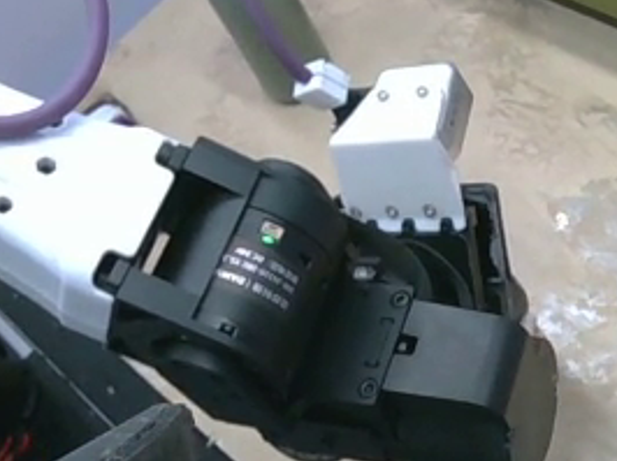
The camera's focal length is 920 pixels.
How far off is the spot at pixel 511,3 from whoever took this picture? Roughly 0.735 meters.
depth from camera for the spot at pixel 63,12 Close to 0.901 meters.
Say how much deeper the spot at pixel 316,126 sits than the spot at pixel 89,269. Roughly 0.440 meters farther from the camera.
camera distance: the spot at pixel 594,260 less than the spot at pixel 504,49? Yes
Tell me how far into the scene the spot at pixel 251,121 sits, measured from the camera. Maybe 0.774 meters.
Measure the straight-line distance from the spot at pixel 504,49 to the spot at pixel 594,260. Straight line: 0.214 meters.
